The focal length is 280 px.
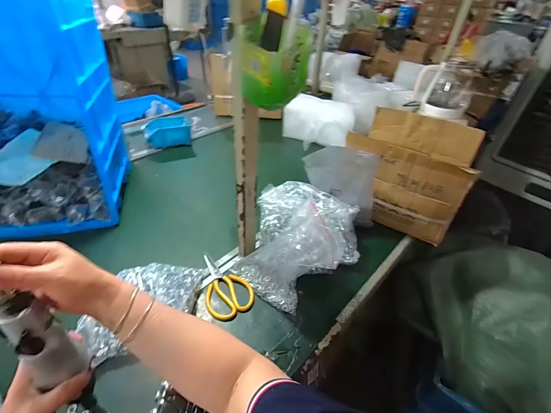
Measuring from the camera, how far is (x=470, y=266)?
931mm

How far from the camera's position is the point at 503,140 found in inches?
58.46

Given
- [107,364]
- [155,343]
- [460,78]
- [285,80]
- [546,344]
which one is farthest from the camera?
[460,78]

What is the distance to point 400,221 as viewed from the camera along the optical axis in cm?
81.4

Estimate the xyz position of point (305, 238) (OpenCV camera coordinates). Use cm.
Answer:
(6.8, 7.4, 65.5)

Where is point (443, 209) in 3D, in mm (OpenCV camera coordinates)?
(433, 7, 728)

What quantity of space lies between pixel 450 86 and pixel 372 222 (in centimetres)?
63.3

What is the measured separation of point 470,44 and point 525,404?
139.4 cm

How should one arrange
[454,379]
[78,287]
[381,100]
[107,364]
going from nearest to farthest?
1. [78,287]
2. [107,364]
3. [454,379]
4. [381,100]

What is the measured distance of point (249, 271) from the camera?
0.692 metres

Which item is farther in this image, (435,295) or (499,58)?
(499,58)

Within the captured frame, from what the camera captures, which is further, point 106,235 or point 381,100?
point 381,100

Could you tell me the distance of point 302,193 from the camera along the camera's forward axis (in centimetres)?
79.3

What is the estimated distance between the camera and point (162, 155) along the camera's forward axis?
1.138 meters

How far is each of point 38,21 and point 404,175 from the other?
0.976 metres

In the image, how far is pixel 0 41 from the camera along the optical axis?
0.726 m

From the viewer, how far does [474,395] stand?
88.7 centimetres

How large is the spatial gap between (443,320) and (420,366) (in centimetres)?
22.2

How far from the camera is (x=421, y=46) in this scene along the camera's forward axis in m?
1.779

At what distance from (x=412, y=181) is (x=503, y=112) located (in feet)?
3.592

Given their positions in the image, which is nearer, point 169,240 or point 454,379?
point 169,240

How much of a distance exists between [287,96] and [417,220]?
54.4 cm

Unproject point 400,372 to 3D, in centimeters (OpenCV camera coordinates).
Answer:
(51.2, 67.8, 116.1)
